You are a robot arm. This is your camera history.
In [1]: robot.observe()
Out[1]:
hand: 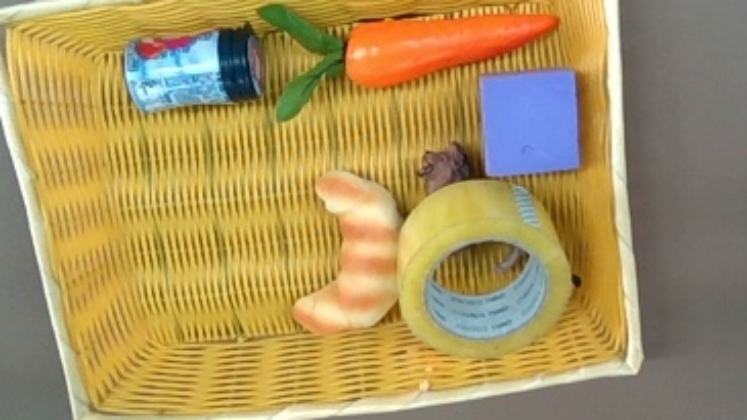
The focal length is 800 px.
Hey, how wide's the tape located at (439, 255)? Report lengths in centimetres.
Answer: 10.7
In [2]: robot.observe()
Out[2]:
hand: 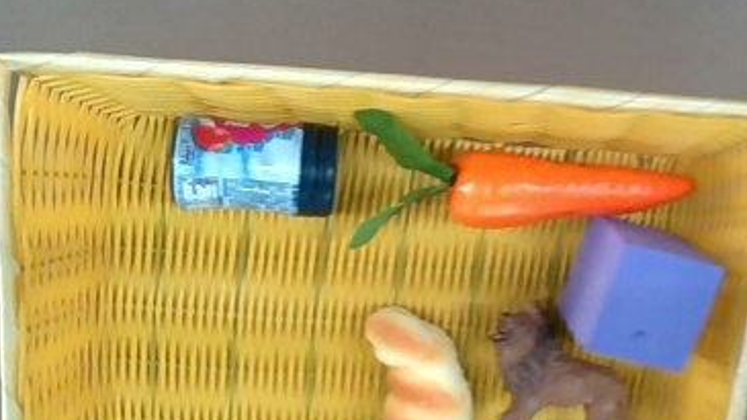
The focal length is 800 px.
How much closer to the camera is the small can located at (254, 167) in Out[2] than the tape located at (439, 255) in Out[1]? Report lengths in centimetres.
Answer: 10.5
